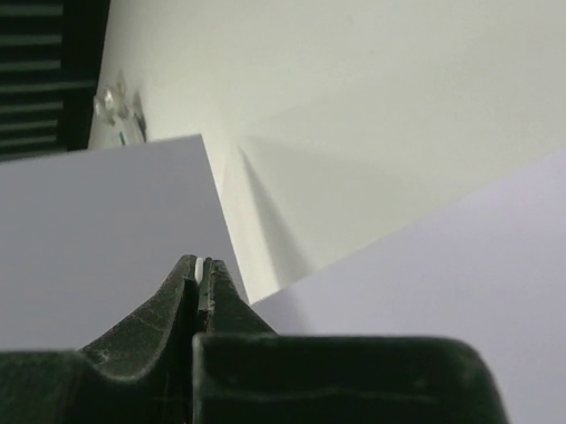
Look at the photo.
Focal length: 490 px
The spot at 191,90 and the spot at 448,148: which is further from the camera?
The spot at 191,90.

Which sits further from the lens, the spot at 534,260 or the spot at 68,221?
The spot at 68,221.

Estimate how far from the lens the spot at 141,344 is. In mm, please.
About 80 mm.

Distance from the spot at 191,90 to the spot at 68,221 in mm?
About 392 mm.

